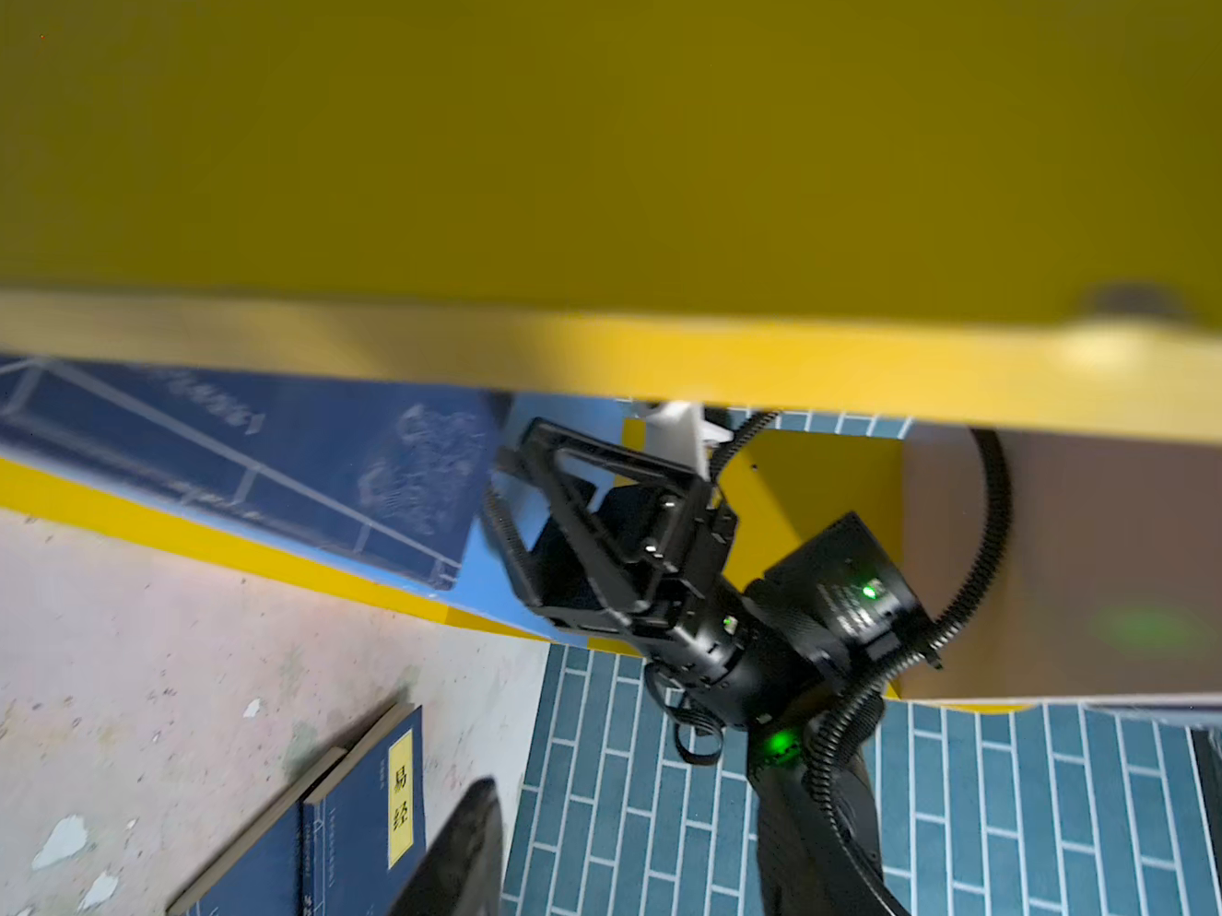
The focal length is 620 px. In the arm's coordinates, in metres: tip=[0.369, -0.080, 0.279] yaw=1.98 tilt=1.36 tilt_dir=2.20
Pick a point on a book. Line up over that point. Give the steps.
Book: pixel (239, 905)
Where the gripper would land: left of the picture
Error right in the picture ≈ 0.153 m
Error up in the picture ≈ -0.248 m
Picture right, in the arm's axes = (cos(yaw), sin(yaw)) = (cos(1.98), sin(1.98)) = (-0.398, 0.917)
Picture up, in the arm's axes = (-sin(yaw), cos(yaw)) = (-0.917, -0.398)
Move = error right · picture right + error up · picture up = 0.153 · (-0.398, 0.917) + (-0.248) · (-0.917, -0.398) = (0.167, 0.239) m
Goal = tip + move = (0.369, -0.080) + (0.167, 0.239) = (0.536, 0.159) m
Length of the move = √(0.167² + 0.239²) = 0.292 m
Already lined up (within 0.02 m)? 0.292 ≥ 0.02, so no
